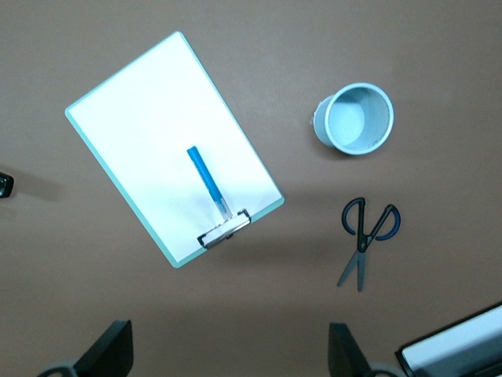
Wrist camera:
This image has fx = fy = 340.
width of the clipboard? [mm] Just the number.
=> 220
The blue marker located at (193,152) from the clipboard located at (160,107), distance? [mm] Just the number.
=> 87
